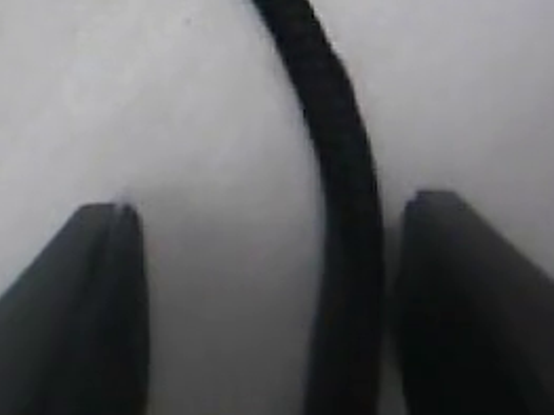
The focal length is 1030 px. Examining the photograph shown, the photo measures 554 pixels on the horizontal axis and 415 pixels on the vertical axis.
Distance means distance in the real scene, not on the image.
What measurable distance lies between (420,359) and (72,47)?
5.5 cm

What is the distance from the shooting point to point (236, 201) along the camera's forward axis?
0.413ft

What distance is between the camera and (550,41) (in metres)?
0.124

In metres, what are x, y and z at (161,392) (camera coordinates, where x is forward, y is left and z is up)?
(0.127, 0.014, -0.021)

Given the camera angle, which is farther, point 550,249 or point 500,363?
point 550,249

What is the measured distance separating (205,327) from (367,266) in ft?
0.067

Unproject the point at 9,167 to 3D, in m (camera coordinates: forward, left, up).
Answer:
(0.127, 0.033, 0.005)

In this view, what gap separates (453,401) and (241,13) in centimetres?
5.3

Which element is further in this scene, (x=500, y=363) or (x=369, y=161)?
(x=369, y=161)

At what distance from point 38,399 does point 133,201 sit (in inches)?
1.97

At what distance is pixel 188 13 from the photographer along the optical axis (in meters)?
0.126

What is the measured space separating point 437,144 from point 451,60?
0.010 m

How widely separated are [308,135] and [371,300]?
0.81 inches

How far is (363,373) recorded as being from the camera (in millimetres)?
124

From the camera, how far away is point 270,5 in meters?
0.125

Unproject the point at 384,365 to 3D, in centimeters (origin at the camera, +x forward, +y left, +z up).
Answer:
(12.6, -1.2, -1.8)

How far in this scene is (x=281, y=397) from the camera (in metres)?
0.126

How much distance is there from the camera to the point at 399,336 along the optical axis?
0.123 metres

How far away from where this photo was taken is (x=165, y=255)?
12.6 cm

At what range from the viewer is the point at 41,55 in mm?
127
